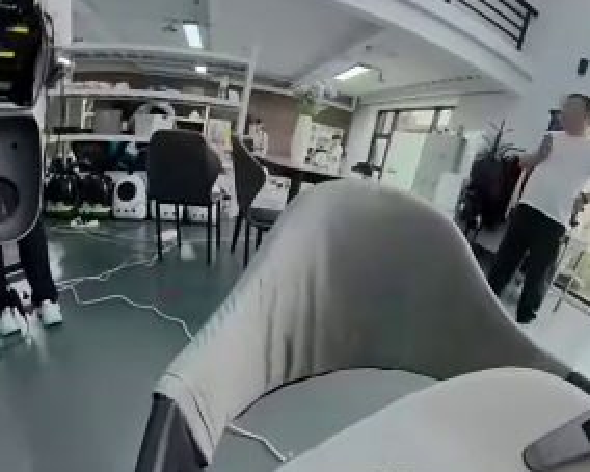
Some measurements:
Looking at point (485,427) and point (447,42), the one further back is point (447,42).
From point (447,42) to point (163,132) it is 309 cm.
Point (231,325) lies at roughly 30 cm from the camera.
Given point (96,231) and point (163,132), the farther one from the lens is point (96,231).
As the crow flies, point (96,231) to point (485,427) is 296 cm.
